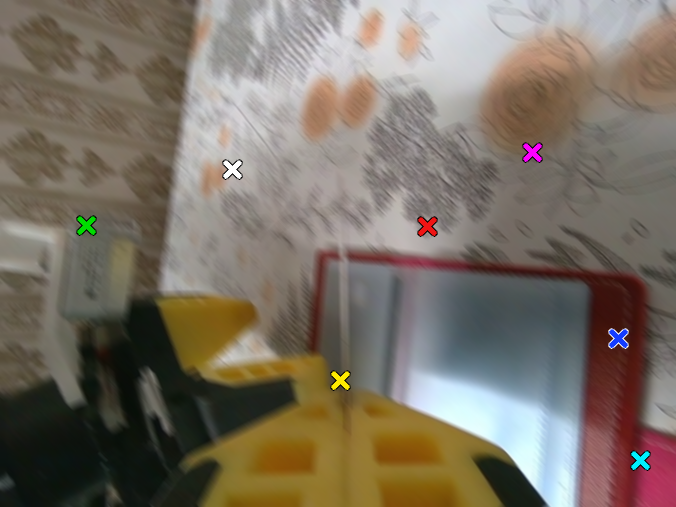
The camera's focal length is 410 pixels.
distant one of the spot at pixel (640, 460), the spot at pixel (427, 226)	The spot at pixel (427, 226).
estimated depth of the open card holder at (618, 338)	5 in.
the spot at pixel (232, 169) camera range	15 in.
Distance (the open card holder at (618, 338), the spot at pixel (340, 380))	5 in.
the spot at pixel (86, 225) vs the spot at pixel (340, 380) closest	The spot at pixel (86, 225).
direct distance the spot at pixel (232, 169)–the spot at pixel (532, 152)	11 in.
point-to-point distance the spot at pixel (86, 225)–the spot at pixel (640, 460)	8 in.
